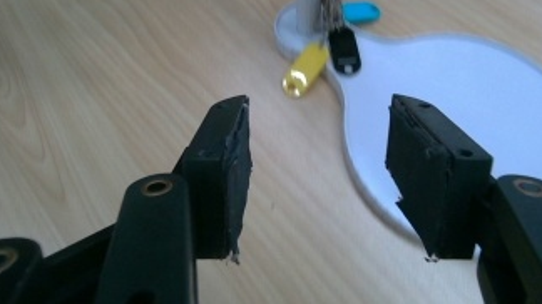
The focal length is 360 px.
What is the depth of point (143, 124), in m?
0.282
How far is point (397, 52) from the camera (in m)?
0.292
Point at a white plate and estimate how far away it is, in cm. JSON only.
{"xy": [502, 121], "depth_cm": 25.5}
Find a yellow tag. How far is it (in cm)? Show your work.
Position in the image: (306, 70)
Edge pixels: (287, 95), (323, 46)
Apparent size = √((323 − 287)² + (95 − 46)²) = 61 px
Physical size ≈ 4.8 cm
Depth = focal length × physical size / apparent size = 360 × 4.8 / 61 = 28.3 cm
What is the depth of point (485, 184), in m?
0.072
